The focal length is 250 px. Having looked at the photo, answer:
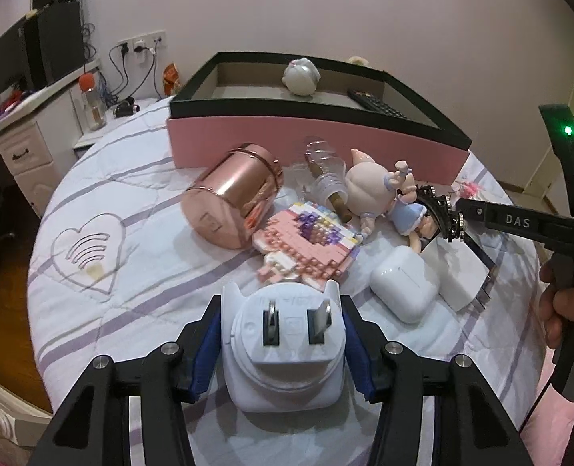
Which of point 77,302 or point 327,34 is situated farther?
point 327,34

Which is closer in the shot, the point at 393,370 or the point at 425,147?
the point at 393,370

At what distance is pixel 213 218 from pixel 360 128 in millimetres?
132

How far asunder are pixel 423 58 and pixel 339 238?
56.61 inches

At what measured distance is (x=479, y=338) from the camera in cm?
11.7

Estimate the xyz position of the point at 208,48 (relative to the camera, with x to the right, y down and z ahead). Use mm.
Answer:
(-345, -832, 840)

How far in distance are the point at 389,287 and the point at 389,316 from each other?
0.71 inches

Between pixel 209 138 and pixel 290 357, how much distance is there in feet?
0.54

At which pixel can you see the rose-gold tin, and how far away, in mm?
(231,202), 119 mm

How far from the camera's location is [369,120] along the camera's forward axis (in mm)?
174

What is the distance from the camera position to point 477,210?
176mm

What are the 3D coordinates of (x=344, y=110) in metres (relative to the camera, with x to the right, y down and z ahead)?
(0.044, -0.093, 0.168)

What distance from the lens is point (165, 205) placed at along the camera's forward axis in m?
0.16

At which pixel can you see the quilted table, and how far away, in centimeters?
[133, 278], 12.1 centimeters

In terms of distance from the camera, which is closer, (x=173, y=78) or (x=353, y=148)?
(x=353, y=148)

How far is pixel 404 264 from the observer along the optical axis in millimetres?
132

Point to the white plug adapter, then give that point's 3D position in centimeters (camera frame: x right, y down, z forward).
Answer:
[283,346], at (-0.1, 3.5, 7.1)

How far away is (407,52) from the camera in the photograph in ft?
3.01

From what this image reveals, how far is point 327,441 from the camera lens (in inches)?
3.20

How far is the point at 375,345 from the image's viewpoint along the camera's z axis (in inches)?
2.98
